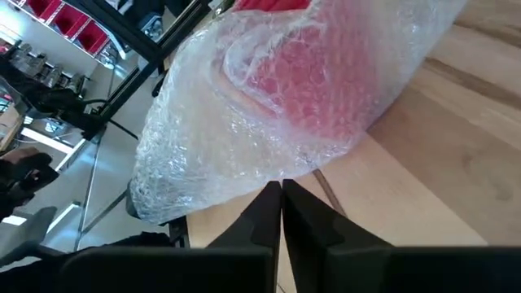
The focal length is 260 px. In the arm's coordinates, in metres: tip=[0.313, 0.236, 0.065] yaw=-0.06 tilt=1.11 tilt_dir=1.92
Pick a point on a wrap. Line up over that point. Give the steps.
Wrap: at (269, 106)
Going straight down, the gripper lands at: (359, 234)
Gap right in the picture ≈ -0.001 m
Gap up in the picture ≈ 0.042 m
Picture right, in the arm's axes = (cos(yaw), sin(yaw)) = (cos(-0.06), sin(-0.06)) = (0.998, -0.060)
Picture up, in the arm's axes = (-sin(yaw), cos(yaw)) = (0.060, 0.998)
Move = gap right × picture right + gap up × picture up = -0.001 × (0.998, -0.060) + 0.042 × (0.060, 0.998) = (0.002, 0.042) m
Goal = tip + move = (0.313, 0.236) + (0.002, 0.042) = (0.315, 0.278) m
Distance to move = √(0.002² + 0.042²) = 0.042 m
Lined up before moving (within 0.02 m)? 0.042 ≥ 0.02, so no
